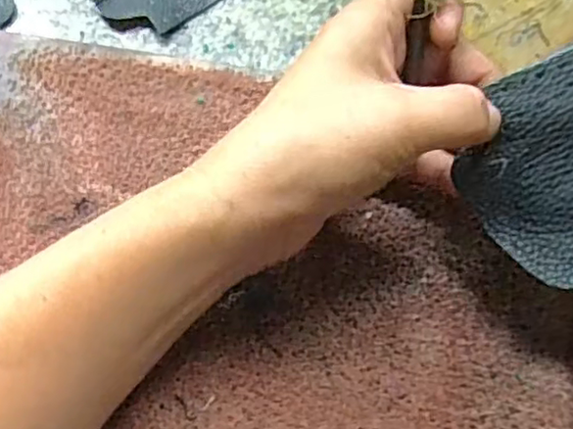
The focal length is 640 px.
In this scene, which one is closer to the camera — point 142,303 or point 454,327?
point 142,303

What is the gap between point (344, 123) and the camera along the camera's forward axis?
212 mm

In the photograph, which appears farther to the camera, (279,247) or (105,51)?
(105,51)

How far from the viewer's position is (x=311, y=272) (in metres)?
0.272

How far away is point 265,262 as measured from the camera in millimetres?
242

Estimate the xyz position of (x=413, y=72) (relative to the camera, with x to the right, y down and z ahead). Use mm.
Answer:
(49, -55, 260)

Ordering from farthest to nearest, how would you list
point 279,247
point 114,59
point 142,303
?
1. point 114,59
2. point 279,247
3. point 142,303

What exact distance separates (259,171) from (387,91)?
0.051m

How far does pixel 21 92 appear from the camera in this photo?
0.290 meters

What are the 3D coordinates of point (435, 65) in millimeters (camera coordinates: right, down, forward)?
(57, -58, 262)

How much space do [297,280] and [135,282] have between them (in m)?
0.083

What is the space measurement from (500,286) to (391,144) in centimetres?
9.7

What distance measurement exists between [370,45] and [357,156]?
42mm

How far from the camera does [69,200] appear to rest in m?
0.275

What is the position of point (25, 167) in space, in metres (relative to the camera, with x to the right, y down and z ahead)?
(-0.117, -0.021, 0.277)

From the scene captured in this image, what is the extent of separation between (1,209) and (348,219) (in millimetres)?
152

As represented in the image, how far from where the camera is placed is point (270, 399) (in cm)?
25.5

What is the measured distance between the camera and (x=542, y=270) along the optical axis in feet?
0.813

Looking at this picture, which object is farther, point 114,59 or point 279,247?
point 114,59

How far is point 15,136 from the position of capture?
0.924ft

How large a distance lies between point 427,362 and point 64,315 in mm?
145

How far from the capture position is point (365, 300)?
0.888ft

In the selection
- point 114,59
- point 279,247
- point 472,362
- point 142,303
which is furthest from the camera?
point 114,59
